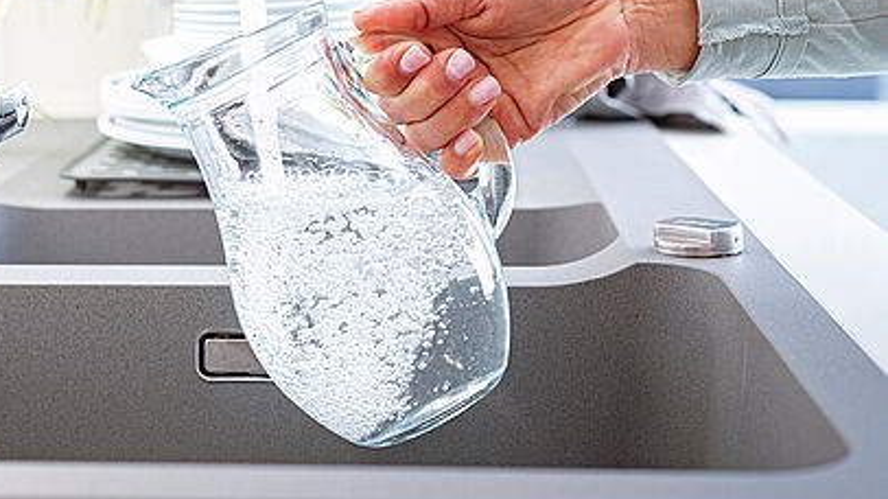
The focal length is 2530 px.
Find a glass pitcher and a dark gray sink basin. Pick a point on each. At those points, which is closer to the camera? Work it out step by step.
Glass pitcher: pixel (346, 233), depth ≈ 99.3 cm
Dark gray sink basin: pixel (158, 397), depth ≈ 122.8 cm
Depths: 99.3 < 122.8
Answer: glass pitcher
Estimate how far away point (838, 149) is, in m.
1.95
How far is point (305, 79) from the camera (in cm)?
104.3
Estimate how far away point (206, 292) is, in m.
1.21
